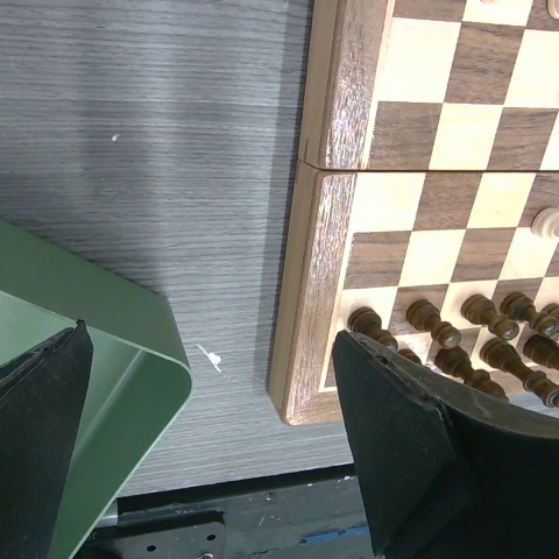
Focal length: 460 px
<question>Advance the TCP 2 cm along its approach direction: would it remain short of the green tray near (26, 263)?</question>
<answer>yes</answer>
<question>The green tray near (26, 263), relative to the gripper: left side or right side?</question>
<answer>left</answer>
